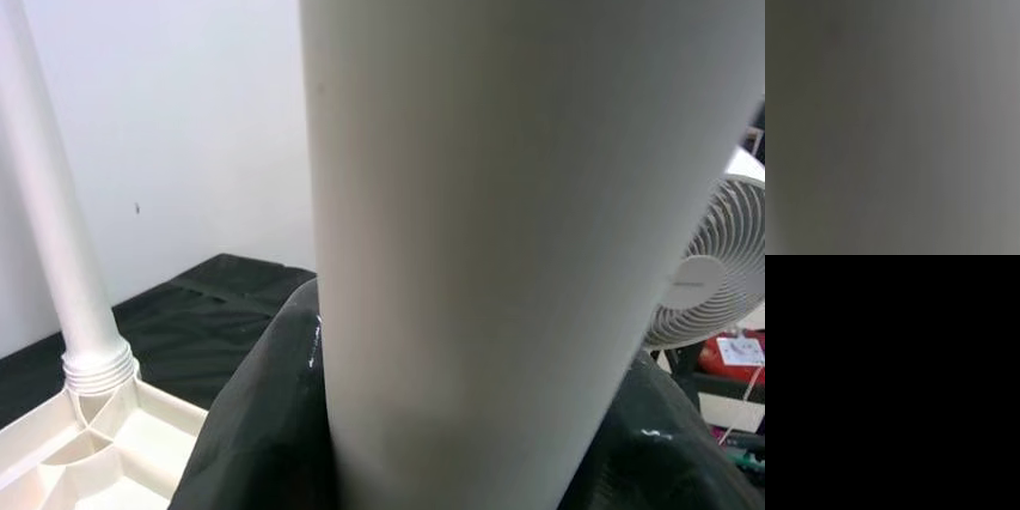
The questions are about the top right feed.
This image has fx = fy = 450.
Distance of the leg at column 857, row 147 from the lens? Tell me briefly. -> Close to 4.8 centimeters.
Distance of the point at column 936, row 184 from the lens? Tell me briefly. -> Close to 5.2 centimeters.
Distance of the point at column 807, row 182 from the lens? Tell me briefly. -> Close to 4.9 centimeters.
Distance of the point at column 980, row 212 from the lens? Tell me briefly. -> Close to 5.6 centimeters.
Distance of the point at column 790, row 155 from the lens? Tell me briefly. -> Close to 4.8 centimeters.
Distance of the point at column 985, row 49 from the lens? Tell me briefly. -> Close to 4.9 centimeters.
